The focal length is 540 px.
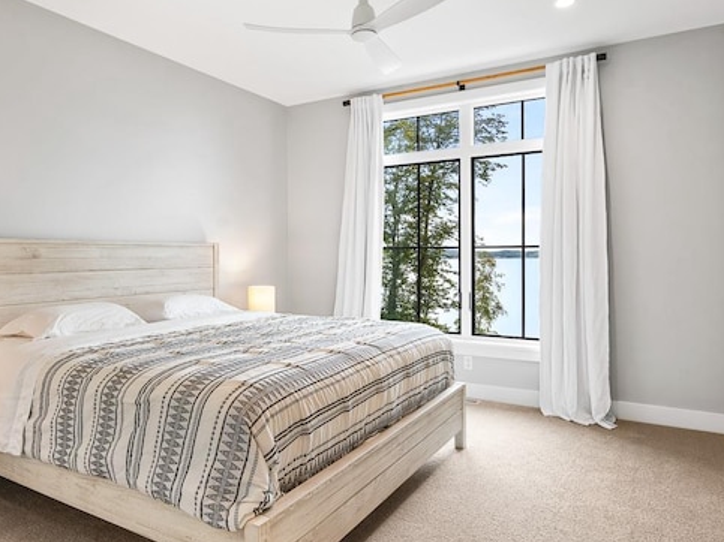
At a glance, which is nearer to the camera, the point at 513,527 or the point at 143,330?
the point at 513,527

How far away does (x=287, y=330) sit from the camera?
308 cm

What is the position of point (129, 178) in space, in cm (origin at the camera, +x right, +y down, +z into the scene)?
(-165, -66, 374)

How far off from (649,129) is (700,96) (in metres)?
0.35

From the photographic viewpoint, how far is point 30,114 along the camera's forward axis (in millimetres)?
3091

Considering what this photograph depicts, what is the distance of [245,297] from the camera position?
16.1ft

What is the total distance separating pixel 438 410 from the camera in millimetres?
3005

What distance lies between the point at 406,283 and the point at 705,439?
2.42 m

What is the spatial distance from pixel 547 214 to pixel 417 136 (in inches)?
55.0

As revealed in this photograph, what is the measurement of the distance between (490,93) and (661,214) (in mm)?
1554

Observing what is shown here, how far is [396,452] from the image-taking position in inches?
99.8

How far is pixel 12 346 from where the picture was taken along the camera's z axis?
253 centimetres

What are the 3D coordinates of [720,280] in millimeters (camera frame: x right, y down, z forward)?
(2355, 61, 3729)

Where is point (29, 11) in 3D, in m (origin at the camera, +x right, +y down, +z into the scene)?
(-1.97, -1.54, 3.06)

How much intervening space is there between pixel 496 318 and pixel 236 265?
229 centimetres

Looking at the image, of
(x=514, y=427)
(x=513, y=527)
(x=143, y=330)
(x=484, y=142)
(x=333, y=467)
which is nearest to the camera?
(x=333, y=467)

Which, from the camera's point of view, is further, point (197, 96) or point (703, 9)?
point (197, 96)

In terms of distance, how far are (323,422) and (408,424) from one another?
2.38ft

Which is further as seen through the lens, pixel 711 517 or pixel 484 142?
pixel 484 142

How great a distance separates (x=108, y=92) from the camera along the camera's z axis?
356 centimetres

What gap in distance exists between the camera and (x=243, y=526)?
1.67m

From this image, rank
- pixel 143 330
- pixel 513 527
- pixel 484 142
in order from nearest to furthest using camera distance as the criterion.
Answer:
1. pixel 513 527
2. pixel 143 330
3. pixel 484 142

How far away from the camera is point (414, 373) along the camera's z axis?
2831 mm
